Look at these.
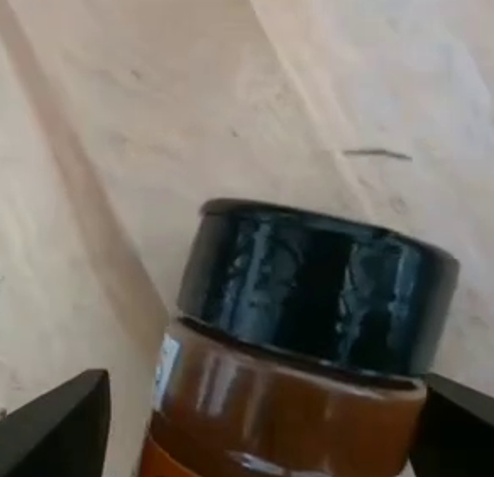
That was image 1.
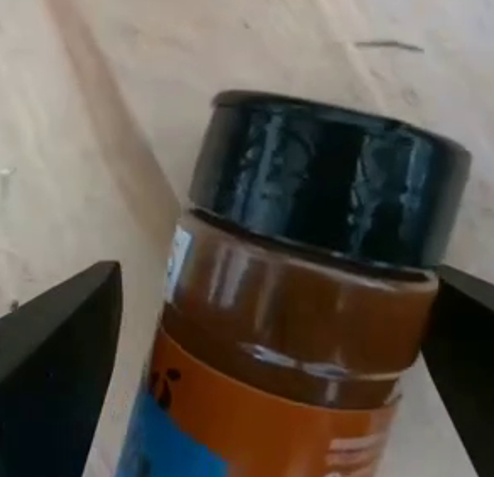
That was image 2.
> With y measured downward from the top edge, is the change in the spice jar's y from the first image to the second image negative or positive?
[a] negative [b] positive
a
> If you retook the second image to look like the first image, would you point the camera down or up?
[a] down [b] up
b
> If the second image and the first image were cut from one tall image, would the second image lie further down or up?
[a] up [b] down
b
